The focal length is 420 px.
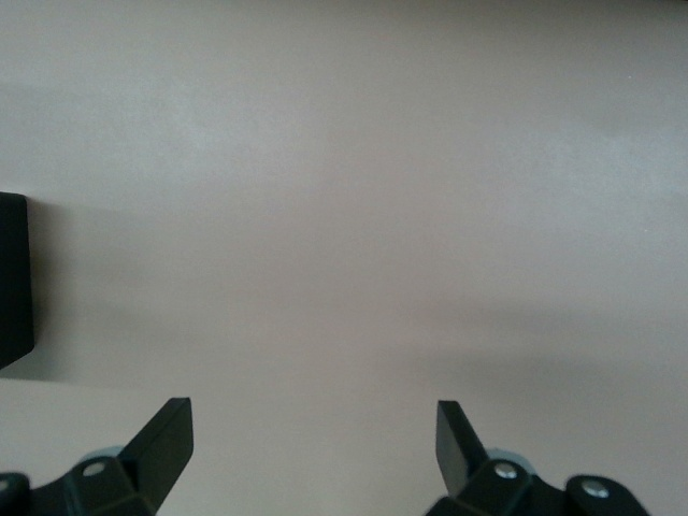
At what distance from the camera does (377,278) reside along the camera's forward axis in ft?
1.822

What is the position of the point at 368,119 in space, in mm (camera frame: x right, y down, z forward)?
(27, -178, 528)

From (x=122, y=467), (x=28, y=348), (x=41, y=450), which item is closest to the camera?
(x=122, y=467)

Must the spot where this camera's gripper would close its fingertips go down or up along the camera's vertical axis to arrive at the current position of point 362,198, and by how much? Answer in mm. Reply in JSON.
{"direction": "up", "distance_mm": 139}

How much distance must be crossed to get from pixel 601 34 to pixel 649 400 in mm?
485

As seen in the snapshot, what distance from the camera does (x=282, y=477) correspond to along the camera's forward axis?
0.599 metres

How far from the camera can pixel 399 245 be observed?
1.799ft

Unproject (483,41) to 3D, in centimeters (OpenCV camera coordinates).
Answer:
(16.9, -27.1, 51.1)

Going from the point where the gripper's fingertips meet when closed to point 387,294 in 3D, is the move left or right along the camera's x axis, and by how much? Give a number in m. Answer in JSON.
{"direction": "right", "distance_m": 0.065}

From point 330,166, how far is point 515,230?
0.255 metres

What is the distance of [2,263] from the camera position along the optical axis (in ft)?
1.691

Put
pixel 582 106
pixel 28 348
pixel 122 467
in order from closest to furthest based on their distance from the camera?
pixel 122 467 → pixel 582 106 → pixel 28 348

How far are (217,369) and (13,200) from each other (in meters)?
0.345

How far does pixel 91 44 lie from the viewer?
526 mm

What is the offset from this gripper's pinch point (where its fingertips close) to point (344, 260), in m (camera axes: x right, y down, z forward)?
(0.008, -0.058, 0.389)

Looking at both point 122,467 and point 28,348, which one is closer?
point 122,467

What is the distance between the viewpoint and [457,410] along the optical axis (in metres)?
0.138

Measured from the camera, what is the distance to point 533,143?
526mm

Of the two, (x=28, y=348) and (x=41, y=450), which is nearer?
(x=28, y=348)

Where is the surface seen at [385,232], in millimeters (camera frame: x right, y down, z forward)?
(51, -35, 547)

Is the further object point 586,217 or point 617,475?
point 617,475

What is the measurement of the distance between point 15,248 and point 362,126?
0.479 metres

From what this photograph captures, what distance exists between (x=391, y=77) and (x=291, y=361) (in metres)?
0.396

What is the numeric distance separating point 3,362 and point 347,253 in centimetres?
46.0

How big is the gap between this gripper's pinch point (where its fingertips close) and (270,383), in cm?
44.2

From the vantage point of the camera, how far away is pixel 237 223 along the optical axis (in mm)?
551

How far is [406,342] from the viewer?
0.566 m
